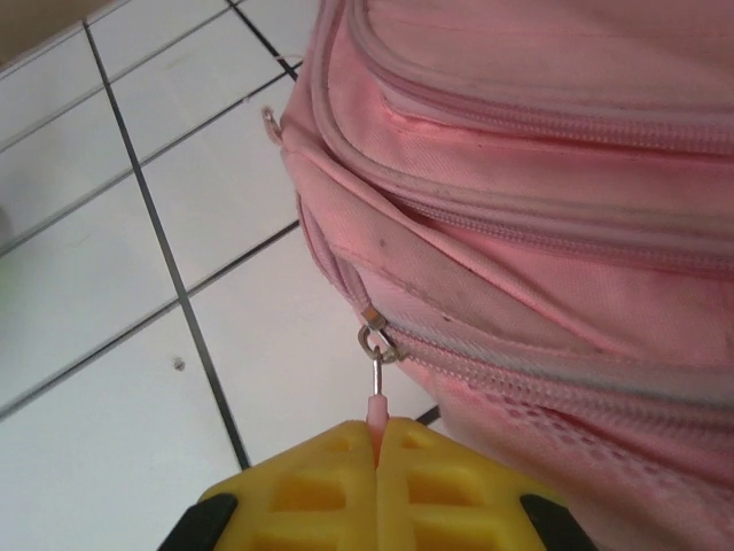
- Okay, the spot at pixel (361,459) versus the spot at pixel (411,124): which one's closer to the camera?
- The spot at pixel (361,459)
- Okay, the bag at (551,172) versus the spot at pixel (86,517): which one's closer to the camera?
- The bag at (551,172)
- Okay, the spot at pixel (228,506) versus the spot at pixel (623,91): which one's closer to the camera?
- The spot at pixel (228,506)
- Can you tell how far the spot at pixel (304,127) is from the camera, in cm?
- Approximately 15.6 cm
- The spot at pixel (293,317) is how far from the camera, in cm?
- Approximately 17.5 cm
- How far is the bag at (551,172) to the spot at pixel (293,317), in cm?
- Approximately 10.4 cm
